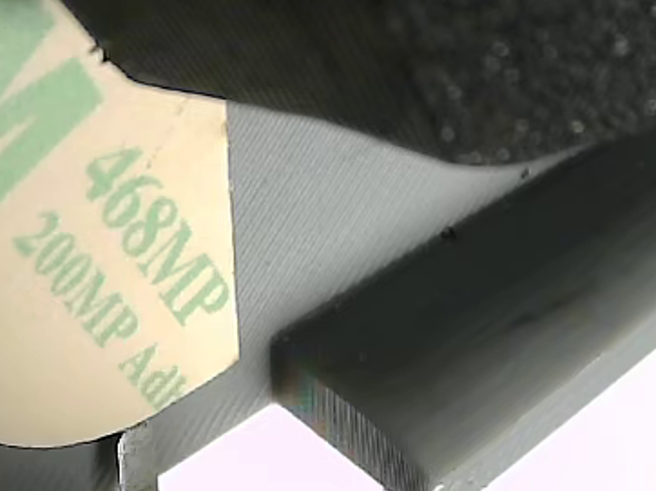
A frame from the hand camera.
the point at [504, 252] depth from viewpoint: 127 millimetres
viewer distance to the point at [379, 395]: 111 millimetres
the point at [609, 336] depth: 121 millimetres
distance from camera to the point at [169, 412]: 109 millimetres
